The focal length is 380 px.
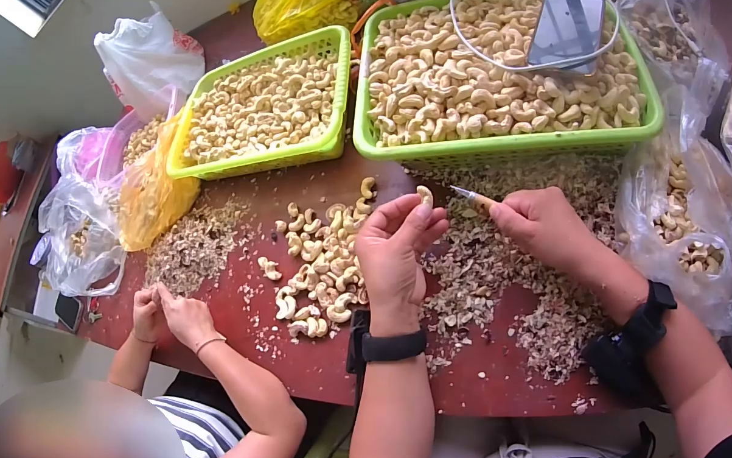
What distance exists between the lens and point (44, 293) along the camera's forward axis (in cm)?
130.8

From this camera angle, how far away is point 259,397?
393mm

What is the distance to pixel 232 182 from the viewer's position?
0.606 meters

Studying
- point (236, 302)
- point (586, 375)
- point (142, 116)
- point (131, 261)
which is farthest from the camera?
point (142, 116)

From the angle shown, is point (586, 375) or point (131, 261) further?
point (131, 261)

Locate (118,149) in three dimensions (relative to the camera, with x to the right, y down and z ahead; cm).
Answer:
(-62.8, -21.1, 79.4)

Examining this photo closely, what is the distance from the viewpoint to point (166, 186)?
1.912 feet

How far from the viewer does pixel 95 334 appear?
64.2 cm

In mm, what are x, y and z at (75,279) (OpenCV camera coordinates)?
(-586, 103, 589)

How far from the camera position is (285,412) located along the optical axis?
0.396 meters

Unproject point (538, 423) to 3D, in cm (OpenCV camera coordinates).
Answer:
(22.5, 23.6, 38.7)

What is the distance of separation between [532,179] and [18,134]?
2262 mm

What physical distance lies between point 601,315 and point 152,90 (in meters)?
0.944

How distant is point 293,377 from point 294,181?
0.925ft

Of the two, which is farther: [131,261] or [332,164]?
[131,261]

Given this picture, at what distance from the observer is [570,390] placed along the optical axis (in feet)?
1.029

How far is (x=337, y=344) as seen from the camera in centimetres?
43.0

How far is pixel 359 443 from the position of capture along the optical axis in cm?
32.8

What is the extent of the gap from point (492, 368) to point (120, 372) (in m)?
0.571

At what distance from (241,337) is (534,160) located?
1.446ft

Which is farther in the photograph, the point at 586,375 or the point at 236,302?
the point at 236,302

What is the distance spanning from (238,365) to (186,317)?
94mm

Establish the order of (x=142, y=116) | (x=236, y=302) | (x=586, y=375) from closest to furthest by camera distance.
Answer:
(x=586, y=375)
(x=236, y=302)
(x=142, y=116)
